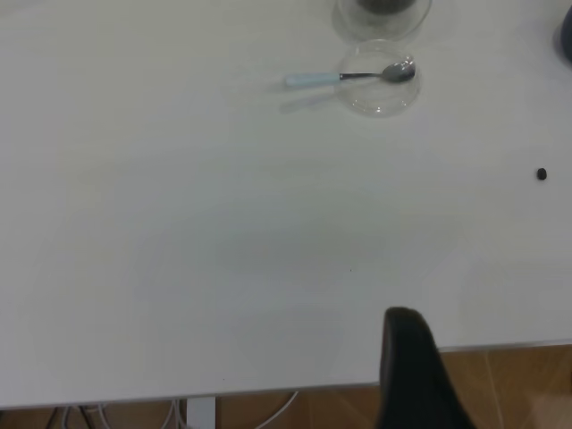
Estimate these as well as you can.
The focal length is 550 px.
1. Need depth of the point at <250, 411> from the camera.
114.7 cm or so.
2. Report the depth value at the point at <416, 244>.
50.2 cm, roughly.
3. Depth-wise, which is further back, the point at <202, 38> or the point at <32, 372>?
The point at <202, 38> is the farther one.
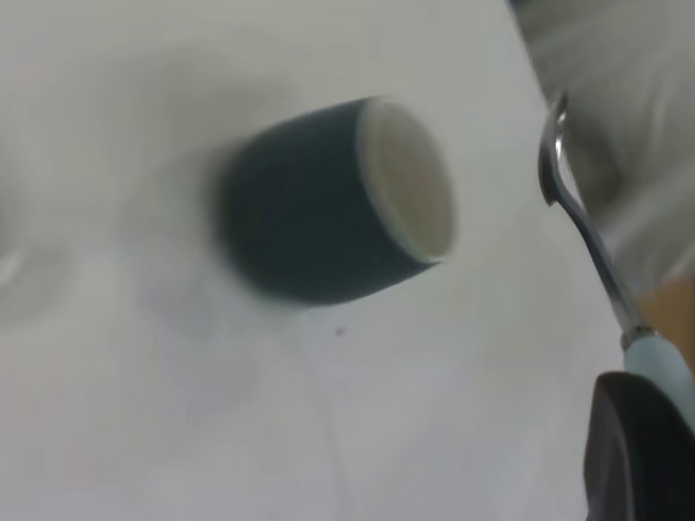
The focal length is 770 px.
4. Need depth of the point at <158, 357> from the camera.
32.6 cm or so.
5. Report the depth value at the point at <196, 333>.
34.6 cm, roughly.
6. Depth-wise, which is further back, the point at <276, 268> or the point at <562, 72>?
The point at <562, 72> is the farther one.
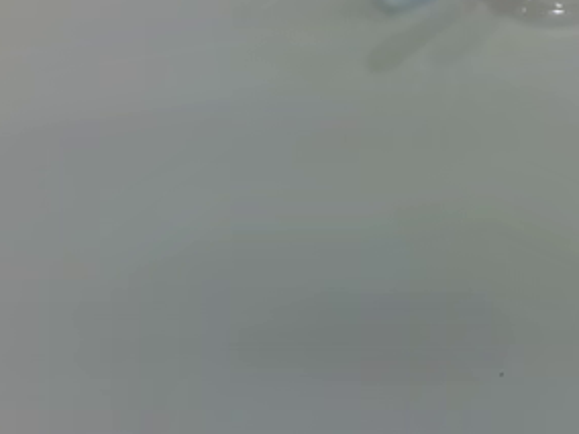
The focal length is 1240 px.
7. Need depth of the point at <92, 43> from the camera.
57.1 cm or so.
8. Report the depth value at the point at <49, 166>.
54.4 cm, roughly.
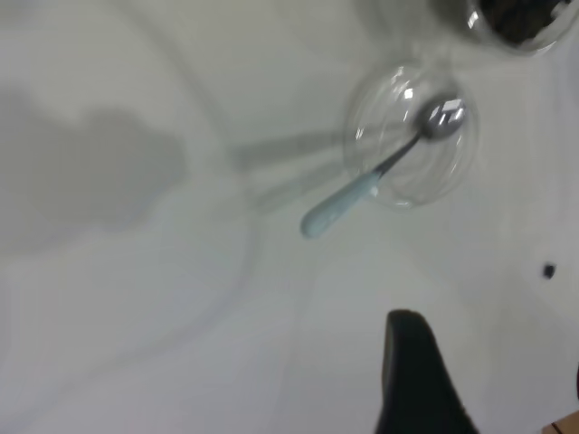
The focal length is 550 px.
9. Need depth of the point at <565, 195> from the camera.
44.9 cm or so.
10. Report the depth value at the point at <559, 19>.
29.8 cm, roughly.
